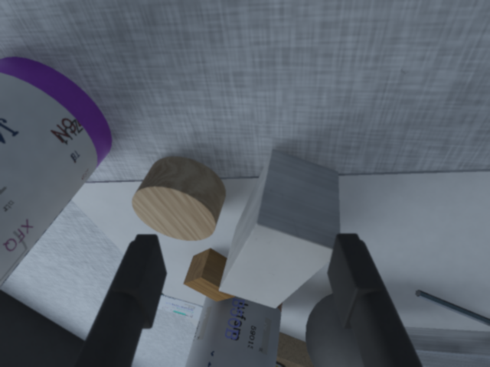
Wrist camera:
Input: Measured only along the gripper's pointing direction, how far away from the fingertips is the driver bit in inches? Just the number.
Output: 1.7
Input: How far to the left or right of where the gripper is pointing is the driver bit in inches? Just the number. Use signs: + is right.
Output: 5.8
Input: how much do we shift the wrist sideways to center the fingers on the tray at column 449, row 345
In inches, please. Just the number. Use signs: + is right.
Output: 6.5
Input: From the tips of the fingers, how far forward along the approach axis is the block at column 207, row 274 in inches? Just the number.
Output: 2.3
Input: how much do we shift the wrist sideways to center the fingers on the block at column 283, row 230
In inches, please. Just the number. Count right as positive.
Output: 0.5
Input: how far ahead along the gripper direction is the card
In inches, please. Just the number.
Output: 4.7
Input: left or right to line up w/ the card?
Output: left
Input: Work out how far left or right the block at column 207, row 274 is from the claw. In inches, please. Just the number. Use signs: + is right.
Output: -1.1
